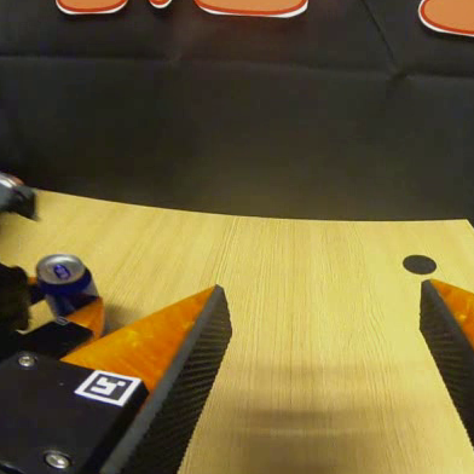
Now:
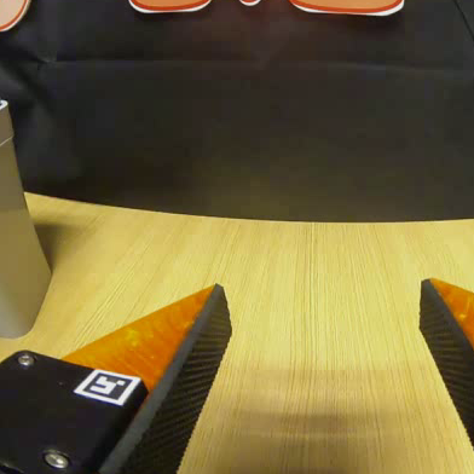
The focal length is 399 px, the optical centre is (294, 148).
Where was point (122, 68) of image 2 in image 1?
[54, 65]
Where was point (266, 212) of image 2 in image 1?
[185, 204]
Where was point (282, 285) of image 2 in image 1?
[184, 274]
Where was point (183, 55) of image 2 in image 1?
[104, 54]
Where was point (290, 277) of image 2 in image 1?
[193, 267]
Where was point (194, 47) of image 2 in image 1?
[115, 45]
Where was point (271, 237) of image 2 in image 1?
[185, 228]
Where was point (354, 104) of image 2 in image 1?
[261, 104]
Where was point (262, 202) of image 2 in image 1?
[181, 194]
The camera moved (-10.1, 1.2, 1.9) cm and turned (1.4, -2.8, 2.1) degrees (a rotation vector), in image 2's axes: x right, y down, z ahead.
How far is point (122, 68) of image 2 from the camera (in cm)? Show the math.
Same point in image 1: (54, 65)
Lens distortion: too large to triangulate
Estimated depth ~ 51.2 cm
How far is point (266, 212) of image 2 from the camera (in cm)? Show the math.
Same point in image 1: (185, 204)
Lens distortion: too large to triangulate
Estimated depth ~ 62.5 cm
